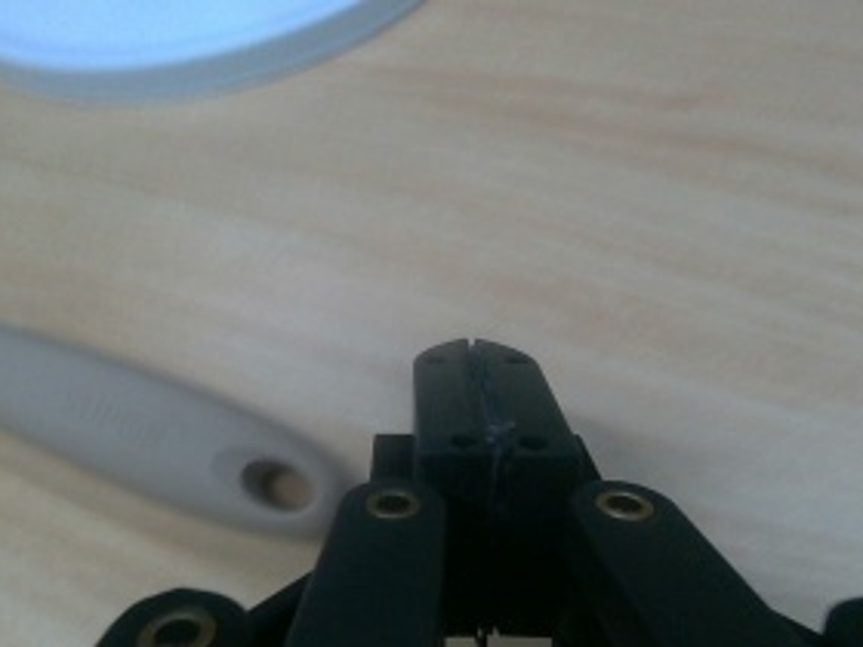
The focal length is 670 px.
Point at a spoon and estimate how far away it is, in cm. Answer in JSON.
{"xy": [81, 408], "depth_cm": 14.9}
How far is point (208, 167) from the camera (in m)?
0.19
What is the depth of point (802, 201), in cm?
15.7
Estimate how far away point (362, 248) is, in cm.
16.5
